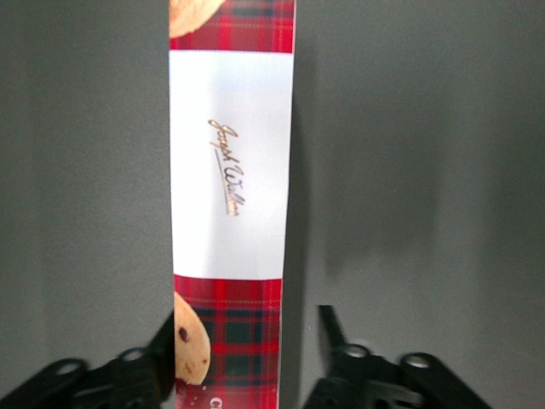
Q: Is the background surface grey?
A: Yes, it is grey.
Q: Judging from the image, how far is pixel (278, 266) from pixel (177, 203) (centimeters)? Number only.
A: 3.8
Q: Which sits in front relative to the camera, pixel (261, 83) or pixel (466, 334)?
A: pixel (261, 83)
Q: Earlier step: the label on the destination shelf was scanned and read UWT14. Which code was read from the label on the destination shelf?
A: The code read from the destination shelf label was UWT14.
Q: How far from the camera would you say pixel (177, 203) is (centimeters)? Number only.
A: 10.6
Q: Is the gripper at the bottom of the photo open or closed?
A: The gripper is open.
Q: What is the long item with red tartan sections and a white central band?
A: A cookie box
